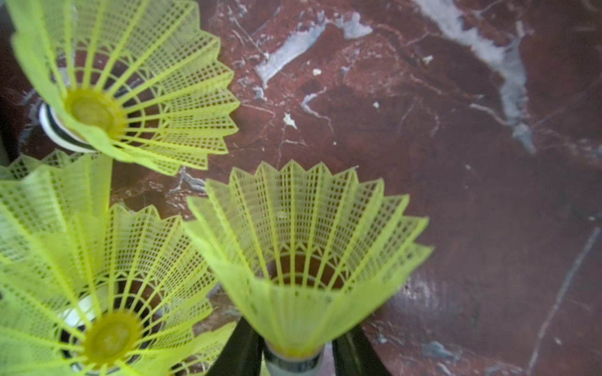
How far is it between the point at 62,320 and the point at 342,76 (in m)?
0.151

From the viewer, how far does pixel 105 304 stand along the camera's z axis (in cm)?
10.4

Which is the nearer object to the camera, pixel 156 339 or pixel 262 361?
pixel 262 361

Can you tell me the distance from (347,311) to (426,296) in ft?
0.158

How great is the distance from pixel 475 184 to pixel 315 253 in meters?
0.070

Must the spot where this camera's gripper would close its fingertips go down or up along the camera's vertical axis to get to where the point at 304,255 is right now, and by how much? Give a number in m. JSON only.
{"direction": "up", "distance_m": 0.021}

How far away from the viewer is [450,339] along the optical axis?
0.298ft

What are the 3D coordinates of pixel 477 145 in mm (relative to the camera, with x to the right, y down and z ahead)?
(71, -15, 82)

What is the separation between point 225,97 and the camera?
0.318 feet

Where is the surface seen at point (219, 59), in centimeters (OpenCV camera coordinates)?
(-3.5, -5.4, 9.7)

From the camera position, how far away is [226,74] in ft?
0.316

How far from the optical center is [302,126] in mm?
93

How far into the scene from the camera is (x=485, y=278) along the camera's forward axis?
0.086 meters

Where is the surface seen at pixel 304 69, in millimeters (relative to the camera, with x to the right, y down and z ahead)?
(4, -47, 91)

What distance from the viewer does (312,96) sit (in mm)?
91

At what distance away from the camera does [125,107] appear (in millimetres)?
100

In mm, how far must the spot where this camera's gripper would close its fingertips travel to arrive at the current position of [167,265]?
69

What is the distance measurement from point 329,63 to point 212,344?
138 millimetres

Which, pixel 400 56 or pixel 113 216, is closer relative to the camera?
pixel 400 56

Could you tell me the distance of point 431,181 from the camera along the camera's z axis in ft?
0.283

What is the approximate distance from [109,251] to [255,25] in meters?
0.122

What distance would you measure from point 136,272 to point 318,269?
0.309 feet

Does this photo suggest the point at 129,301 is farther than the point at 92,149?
Yes

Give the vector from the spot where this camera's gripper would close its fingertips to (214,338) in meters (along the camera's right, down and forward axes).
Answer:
(-0.041, 0.021, 0.011)

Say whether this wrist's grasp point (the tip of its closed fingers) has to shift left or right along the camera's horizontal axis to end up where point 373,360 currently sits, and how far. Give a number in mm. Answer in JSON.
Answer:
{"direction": "right", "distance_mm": 22}
